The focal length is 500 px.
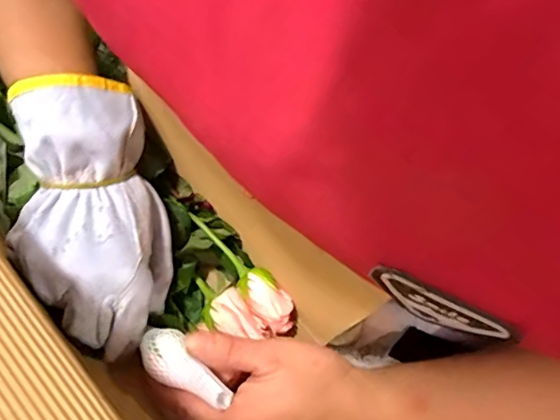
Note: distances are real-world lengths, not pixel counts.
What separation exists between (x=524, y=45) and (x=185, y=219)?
30.0 cm

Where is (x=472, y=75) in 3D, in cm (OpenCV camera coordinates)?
(4.0, -3.0, 11.7)

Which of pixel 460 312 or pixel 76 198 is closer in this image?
pixel 460 312

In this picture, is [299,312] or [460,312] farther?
[299,312]

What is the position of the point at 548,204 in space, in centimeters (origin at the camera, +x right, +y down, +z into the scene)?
(6.3, -0.2, 13.8)

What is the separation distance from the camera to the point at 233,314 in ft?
1.177

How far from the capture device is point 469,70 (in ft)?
0.382

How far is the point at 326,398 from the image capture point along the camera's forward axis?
0.983 ft

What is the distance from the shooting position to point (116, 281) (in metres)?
0.302

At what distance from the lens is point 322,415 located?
0.298 m

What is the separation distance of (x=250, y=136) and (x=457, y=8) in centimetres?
7.4

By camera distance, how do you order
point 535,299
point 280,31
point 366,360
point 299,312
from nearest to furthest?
point 280,31 → point 535,299 → point 299,312 → point 366,360

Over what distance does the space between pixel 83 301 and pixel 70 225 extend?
0.047 meters

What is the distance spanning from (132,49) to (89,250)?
15.5 cm

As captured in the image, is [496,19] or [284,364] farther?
[284,364]

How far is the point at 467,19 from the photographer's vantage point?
109mm

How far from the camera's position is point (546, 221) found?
0.467ft

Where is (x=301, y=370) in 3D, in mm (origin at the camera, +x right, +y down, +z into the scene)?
(9, 90, 306)

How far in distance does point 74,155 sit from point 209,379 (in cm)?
15.7

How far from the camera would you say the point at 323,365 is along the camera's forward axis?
0.309m

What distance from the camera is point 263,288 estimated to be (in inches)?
14.35

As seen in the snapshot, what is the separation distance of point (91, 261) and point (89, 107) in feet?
0.317

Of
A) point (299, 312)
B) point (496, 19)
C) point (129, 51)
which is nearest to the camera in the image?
point (496, 19)
